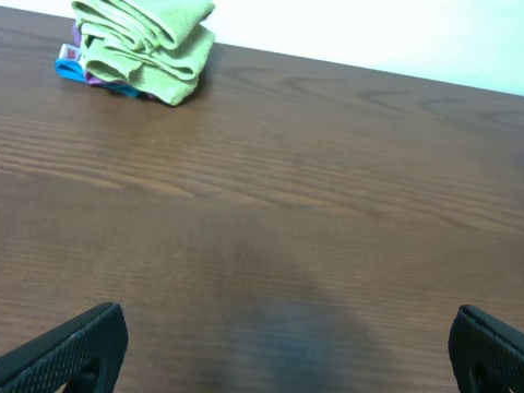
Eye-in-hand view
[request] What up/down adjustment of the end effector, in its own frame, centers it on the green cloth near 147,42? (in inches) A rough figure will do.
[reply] up: 2 in
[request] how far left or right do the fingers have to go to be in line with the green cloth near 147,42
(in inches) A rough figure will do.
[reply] left: 6 in
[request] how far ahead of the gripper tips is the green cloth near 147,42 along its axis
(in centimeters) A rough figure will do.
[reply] 33 cm
